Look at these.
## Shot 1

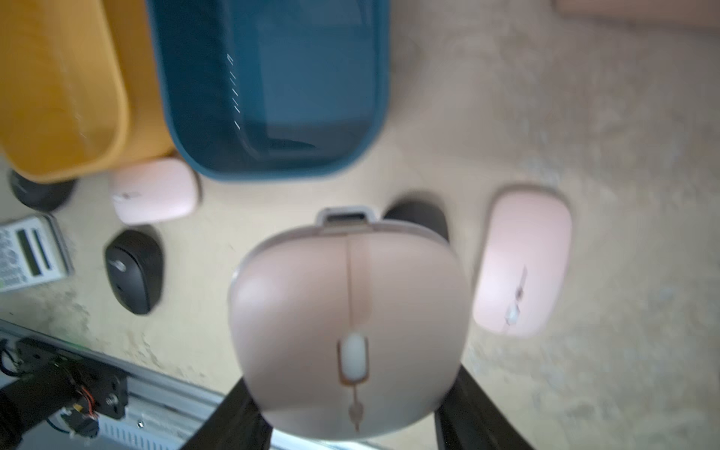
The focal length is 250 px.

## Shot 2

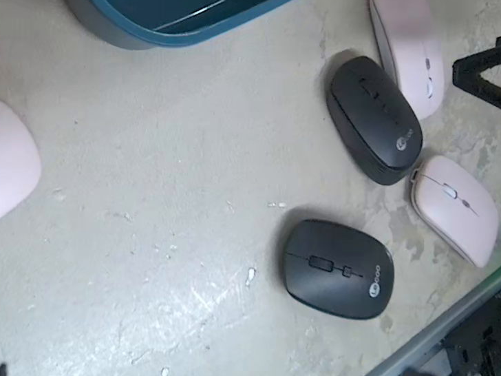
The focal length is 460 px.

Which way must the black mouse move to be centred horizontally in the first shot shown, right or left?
right
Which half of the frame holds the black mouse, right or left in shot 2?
right
